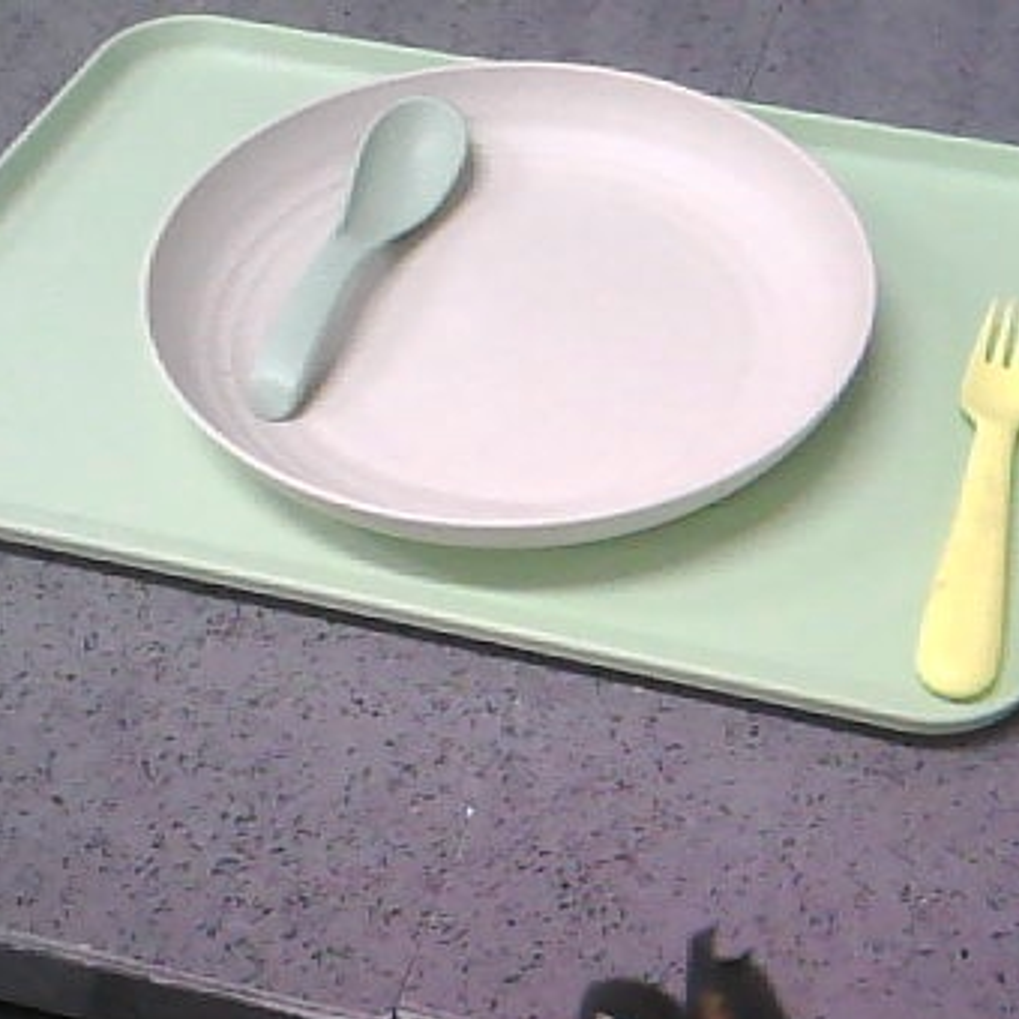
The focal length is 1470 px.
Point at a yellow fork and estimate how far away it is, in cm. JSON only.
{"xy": [957, 645], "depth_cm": 39.7}
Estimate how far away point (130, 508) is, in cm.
43.4
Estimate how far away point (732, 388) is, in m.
0.470
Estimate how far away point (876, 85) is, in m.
0.579
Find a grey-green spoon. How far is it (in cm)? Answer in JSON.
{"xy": [412, 157], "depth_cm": 51.4}
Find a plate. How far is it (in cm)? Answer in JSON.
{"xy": [633, 313], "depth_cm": 49.1}
